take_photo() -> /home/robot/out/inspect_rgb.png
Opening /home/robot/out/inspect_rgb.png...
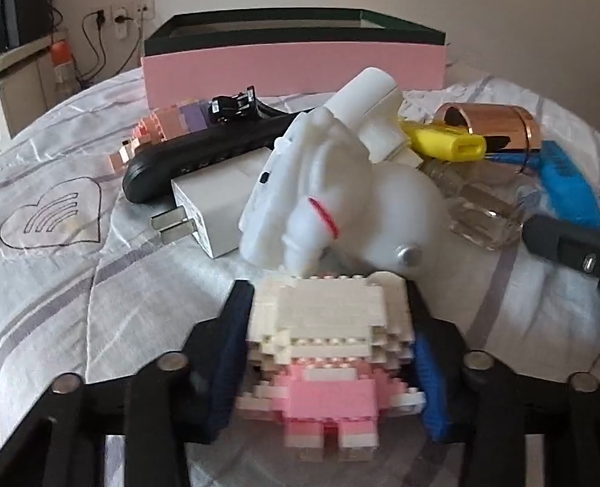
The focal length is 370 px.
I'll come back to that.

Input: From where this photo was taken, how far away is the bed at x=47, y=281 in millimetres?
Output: 125
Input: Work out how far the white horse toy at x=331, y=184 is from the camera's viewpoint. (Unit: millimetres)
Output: 99
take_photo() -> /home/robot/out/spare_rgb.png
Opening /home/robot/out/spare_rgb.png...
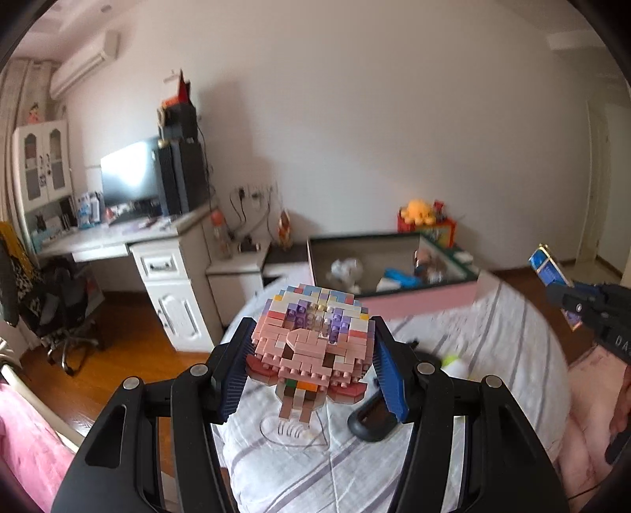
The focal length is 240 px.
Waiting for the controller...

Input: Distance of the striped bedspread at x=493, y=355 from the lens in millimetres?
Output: 247
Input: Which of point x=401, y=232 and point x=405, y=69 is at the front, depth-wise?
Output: point x=401, y=232
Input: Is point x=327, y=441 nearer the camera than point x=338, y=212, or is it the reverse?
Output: point x=327, y=441
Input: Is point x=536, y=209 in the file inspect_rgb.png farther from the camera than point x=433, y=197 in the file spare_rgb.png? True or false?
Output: False
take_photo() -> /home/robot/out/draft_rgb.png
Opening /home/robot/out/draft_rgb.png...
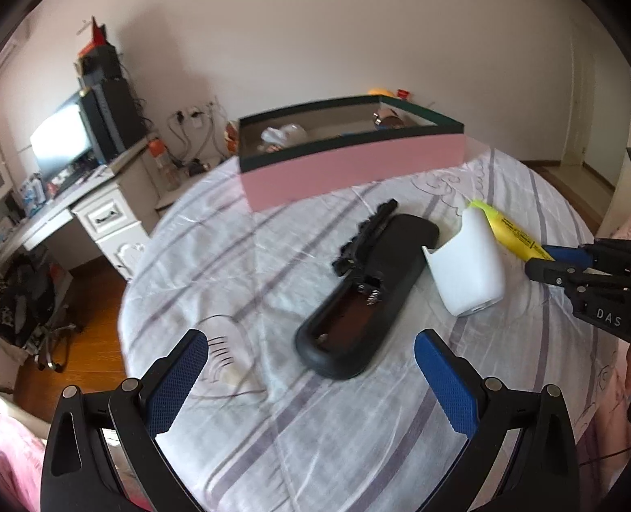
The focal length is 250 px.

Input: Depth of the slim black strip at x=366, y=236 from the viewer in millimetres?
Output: 182
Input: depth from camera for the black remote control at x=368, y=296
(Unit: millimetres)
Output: 150
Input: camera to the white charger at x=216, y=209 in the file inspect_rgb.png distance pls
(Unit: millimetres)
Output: 138
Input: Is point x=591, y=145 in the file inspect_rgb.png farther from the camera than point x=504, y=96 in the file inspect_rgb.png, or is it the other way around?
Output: point x=504, y=96 in the file inspect_rgb.png
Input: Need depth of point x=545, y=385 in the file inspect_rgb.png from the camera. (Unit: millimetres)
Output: 68
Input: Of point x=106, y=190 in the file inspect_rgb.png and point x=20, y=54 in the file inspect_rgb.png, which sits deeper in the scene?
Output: point x=20, y=54 in the file inspect_rgb.png
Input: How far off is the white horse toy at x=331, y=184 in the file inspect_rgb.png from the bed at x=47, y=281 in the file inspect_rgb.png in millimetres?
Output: 119
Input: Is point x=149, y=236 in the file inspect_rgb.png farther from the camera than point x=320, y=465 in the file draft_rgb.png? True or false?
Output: True
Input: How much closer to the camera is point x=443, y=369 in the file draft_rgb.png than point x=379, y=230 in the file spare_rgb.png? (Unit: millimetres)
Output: 1404
